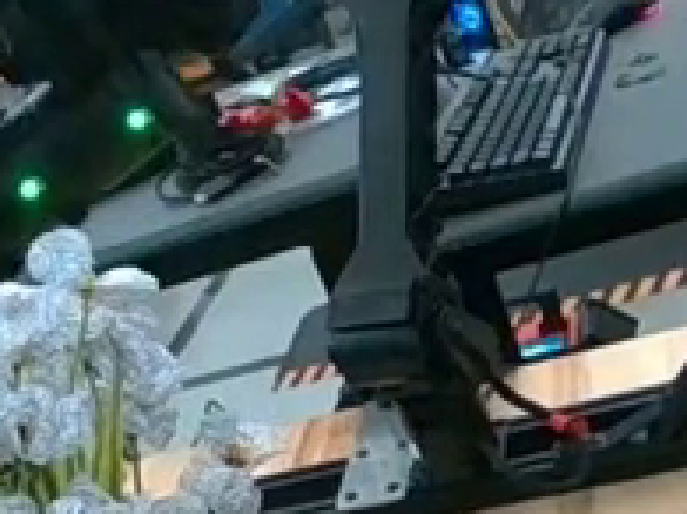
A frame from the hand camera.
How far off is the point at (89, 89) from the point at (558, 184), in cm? 59.0 centimetres
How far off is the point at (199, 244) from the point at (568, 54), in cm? 51.8 centimetres
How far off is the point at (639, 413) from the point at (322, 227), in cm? 40.7 centimetres
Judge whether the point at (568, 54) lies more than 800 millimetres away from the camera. Yes
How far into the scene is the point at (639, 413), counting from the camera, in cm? 71.2 centimetres
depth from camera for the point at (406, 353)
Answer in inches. 27.2 inches
